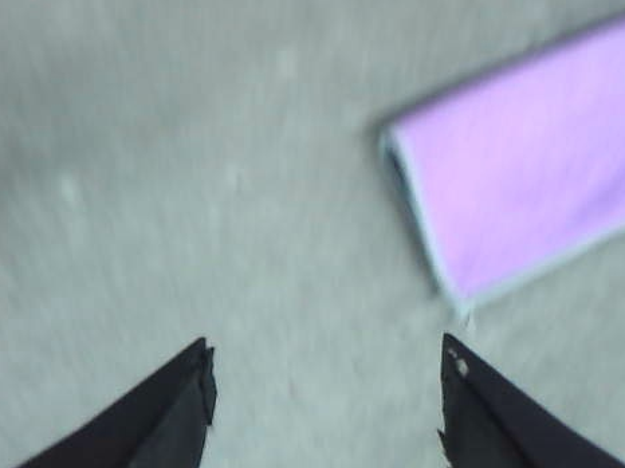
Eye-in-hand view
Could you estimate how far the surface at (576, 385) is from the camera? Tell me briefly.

About 36.6 centimeters from the camera.

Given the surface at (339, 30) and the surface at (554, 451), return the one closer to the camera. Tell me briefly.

That would be the surface at (554, 451).

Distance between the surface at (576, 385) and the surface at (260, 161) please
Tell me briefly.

Straight line: 22.9 centimeters.

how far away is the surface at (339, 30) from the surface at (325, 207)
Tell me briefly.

Straight line: 9.8 centimeters.

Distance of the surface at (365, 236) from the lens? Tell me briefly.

Roughly 33.5 centimeters.

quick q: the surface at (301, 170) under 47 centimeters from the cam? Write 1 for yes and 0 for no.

1

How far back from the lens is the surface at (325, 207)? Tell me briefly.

It's 33.0 centimeters away.

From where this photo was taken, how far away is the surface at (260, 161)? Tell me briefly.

It's about 32.2 centimeters away.

